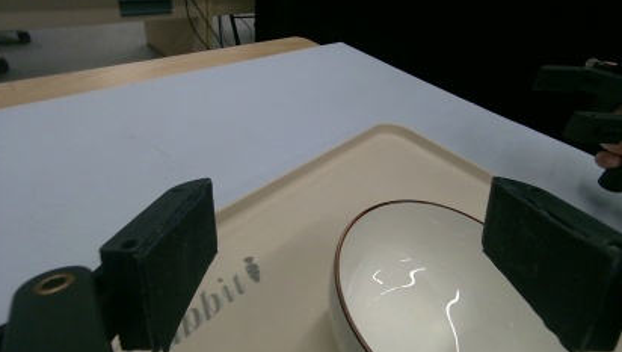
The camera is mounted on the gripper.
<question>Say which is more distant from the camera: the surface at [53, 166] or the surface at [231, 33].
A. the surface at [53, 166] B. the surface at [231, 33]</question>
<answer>B</answer>
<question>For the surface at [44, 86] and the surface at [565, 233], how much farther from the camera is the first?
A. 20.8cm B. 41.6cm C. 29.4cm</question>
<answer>C</answer>
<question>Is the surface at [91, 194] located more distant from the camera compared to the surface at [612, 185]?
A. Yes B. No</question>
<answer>B</answer>
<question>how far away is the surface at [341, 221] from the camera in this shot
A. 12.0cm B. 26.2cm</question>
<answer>B</answer>
